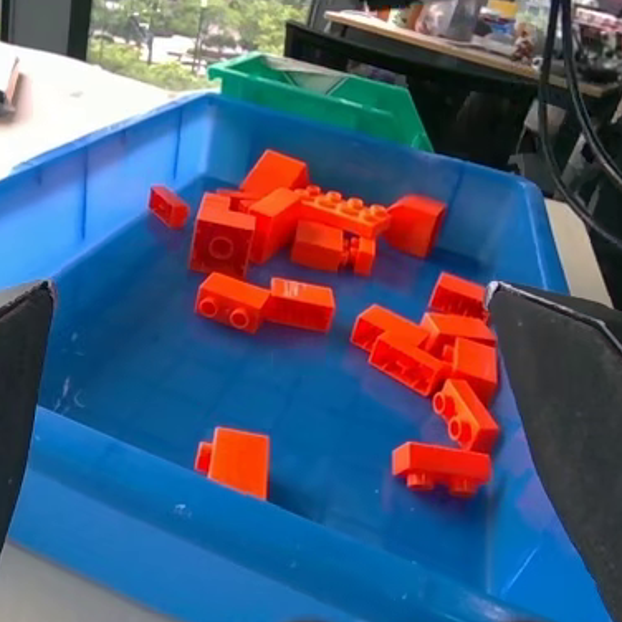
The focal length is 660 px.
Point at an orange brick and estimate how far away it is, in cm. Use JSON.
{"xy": [298, 303], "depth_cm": 30.0}
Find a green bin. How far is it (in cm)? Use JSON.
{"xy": [376, 119], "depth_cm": 44.5}
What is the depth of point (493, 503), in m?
0.221
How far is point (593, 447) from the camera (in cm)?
7.7
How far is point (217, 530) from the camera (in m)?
0.134
